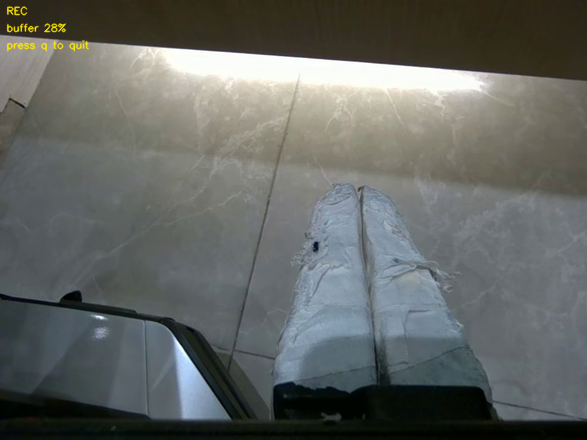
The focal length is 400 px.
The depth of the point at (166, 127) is 69 cm.
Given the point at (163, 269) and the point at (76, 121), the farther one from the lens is the point at (76, 121).
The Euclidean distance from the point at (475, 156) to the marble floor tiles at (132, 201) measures 54 cm.
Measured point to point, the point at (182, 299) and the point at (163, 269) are 6 cm apart.
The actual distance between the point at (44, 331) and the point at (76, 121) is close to 49 cm.
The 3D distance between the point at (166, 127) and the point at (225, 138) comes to 12 cm.
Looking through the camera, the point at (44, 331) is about 39 cm away.
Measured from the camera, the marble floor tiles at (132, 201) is 66 cm away.
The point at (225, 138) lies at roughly 65 cm from the camera.
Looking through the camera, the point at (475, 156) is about 58 cm away.
